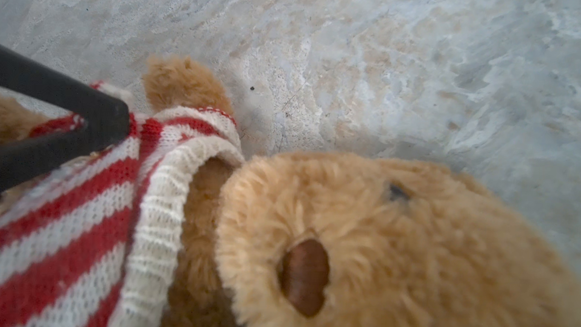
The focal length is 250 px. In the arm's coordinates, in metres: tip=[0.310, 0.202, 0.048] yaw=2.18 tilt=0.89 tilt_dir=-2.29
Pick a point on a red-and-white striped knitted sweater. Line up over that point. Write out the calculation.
Red-and-white striped knitted sweater: at (57, 287)
Where the gripper would land: (281, 289)
Error right in the image ≈ -0.041 m
Error up in the image ≈ 0.006 m
Image right, in the arm's axes = (cos(yaw), sin(yaw)) = (cos(2.18), sin(2.18)) = (-0.572, 0.820)
Image up, in the arm's axes = (-sin(yaw), cos(yaw)) = (-0.820, -0.572)
Move = error right × image right + error up × image up = -0.041 × (-0.572, 0.820) + 0.006 × (-0.820, -0.572) = (0.019, -0.037) m
Goal = tip + move = (0.310, 0.202) + (0.019, -0.037) = (0.329, 0.165) m
Distance to move = √(0.019² + (-0.037)²) = 0.042 m
Lined up before moving (within 0.02 m)? 0.042 ≥ 0.02, so no
